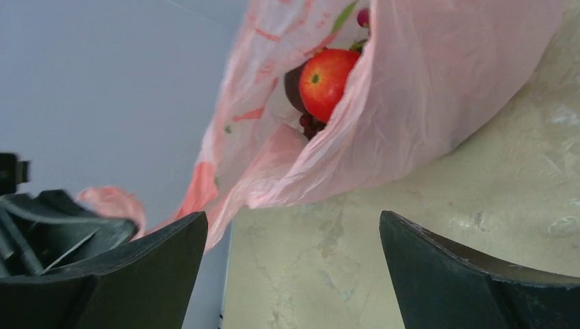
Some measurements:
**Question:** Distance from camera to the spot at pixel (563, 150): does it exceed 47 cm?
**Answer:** no

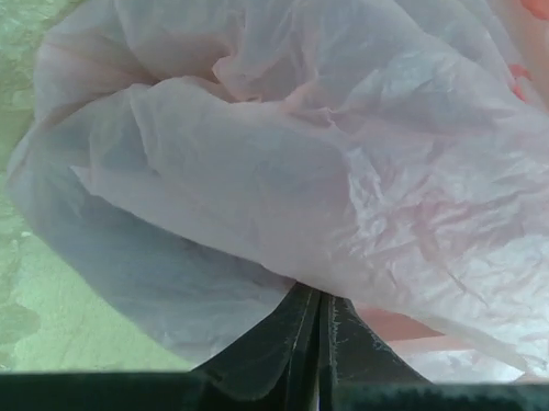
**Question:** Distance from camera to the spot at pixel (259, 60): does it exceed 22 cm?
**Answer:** no

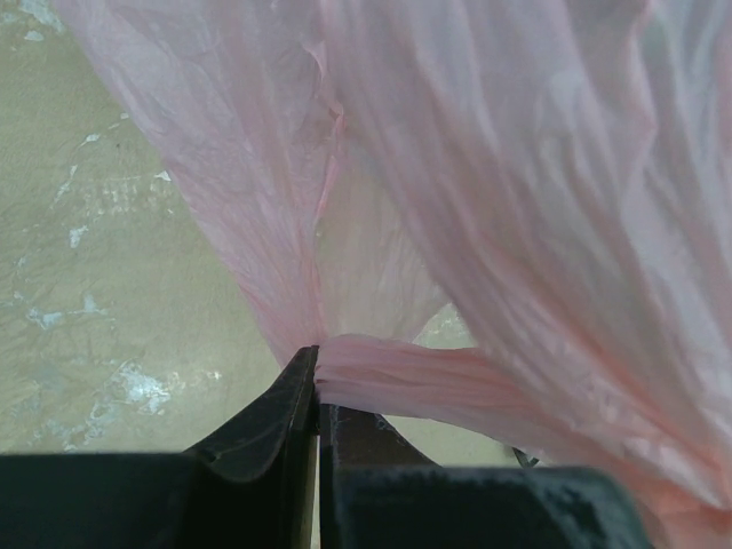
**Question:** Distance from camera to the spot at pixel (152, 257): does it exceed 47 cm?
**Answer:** no

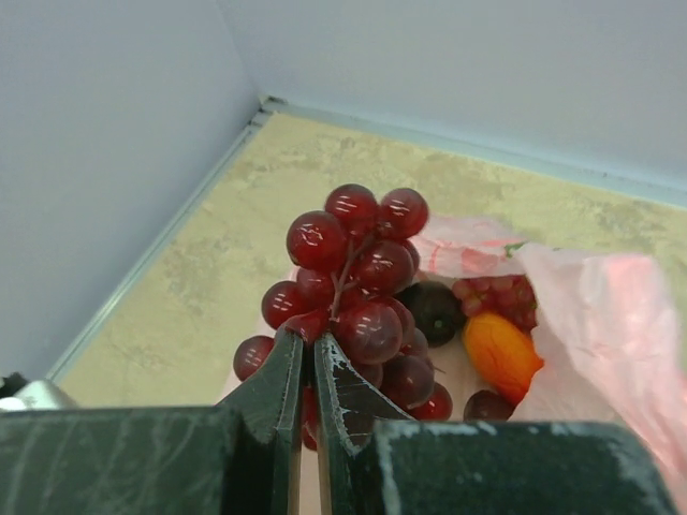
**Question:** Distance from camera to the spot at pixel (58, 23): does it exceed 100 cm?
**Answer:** no

